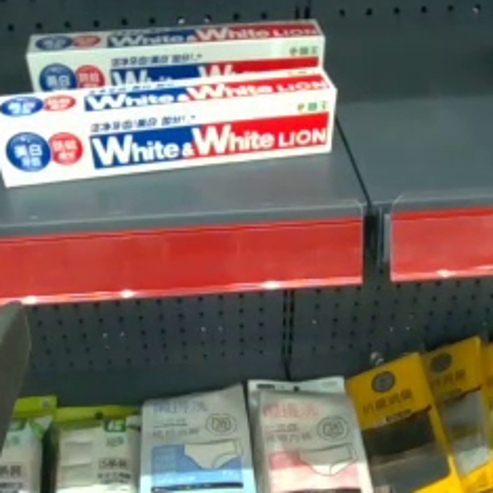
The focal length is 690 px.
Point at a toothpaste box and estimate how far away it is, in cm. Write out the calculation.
Position in the image: (108, 57)
Edges: (28, 64), (323, 44)
Span in pixels = sqrt((323 - 28)^2 + (64 - 44)^2) = 296 px
Real span ≈ 20.6 cm
Distance from the camera = focal length * real span / span in pixels = 690 * 20.6 / 296 = 48.0 cm
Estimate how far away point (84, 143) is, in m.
0.409
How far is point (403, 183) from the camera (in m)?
0.406
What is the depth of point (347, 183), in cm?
40.7
